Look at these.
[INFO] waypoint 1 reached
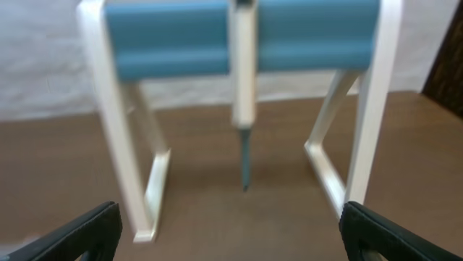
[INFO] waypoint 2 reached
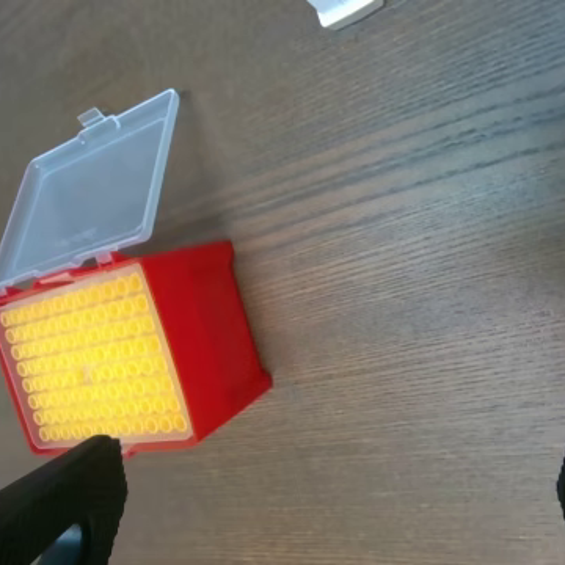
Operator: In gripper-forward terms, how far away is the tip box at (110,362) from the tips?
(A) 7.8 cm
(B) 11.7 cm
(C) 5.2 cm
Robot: (B)
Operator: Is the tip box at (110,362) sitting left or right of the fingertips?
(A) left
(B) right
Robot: (A)
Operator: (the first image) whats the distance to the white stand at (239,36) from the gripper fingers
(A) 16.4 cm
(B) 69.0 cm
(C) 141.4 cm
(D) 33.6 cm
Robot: (A)
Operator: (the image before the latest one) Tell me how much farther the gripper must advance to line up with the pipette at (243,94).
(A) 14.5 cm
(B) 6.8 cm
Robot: (A)
